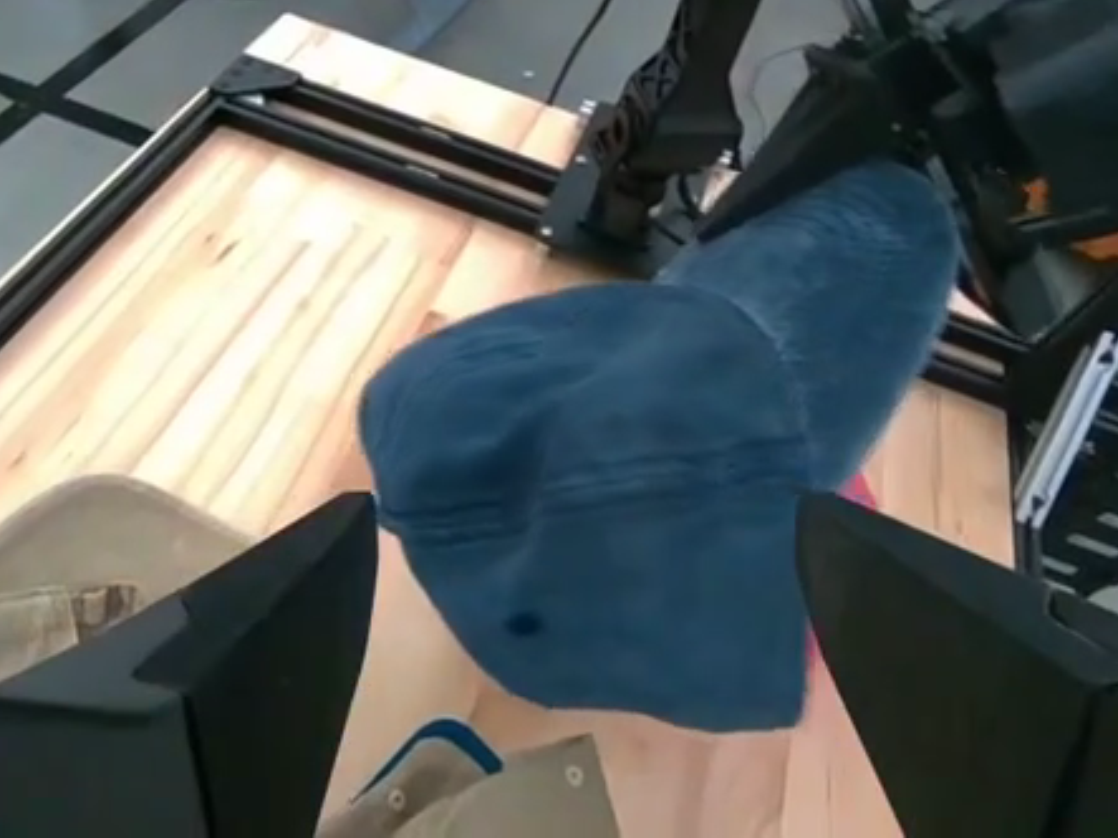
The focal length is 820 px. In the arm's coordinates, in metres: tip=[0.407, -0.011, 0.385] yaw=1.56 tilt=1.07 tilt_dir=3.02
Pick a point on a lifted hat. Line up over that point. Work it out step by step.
Lifted hat: pixel (664, 485)
Going straight down, the gripper lands: below the image
Offset right in the image ≈ 0.045 m
Offset up in the image ≈ 0.066 m
Image right, in the arm's axes = (cos(yaw), sin(yaw)) = (cos(1.56), sin(1.56)) = (0.011, 1.000)
Image up, in the arm's axes = (-sin(yaw), cos(yaw)) = (-1.000, 0.011)
Move = offset right × image right + offset up × image up = 0.045 × (0.011, 1.000) + 0.066 × (-1.000, 0.011) = (-0.066, 0.046) m
Goal = tip + move = (0.407, -0.011) + (-0.066, 0.046) = (0.341, 0.035) m
Length of the move = √((-0.066)² + 0.046²) = 0.080 m
Lined up before moving (within 0.02 m)? 0.080 ≥ 0.02, so no
